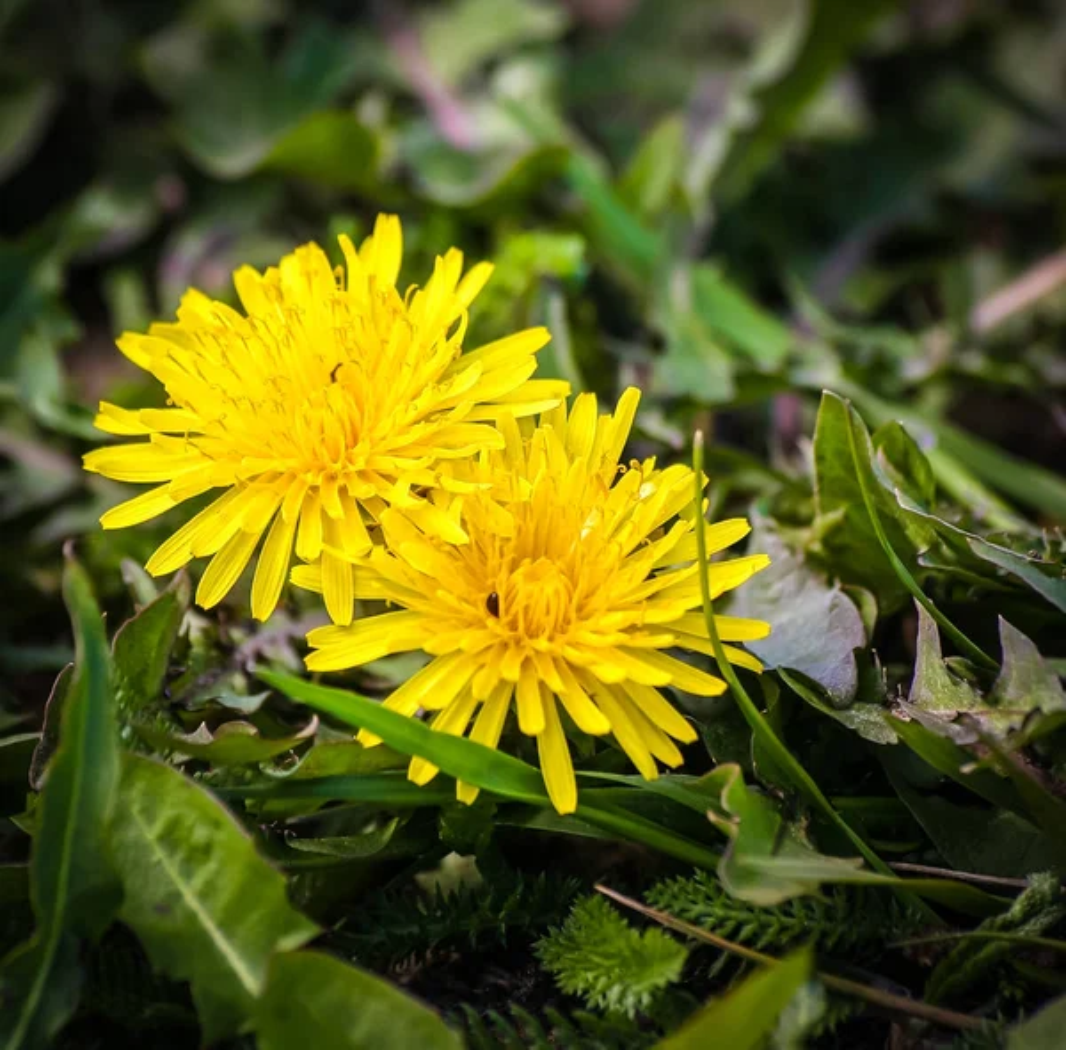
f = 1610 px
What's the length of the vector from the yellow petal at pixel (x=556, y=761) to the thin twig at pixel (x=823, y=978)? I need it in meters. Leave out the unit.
0.028
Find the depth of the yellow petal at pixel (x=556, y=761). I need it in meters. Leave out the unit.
0.132
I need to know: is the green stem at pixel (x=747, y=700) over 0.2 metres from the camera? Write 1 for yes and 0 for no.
0
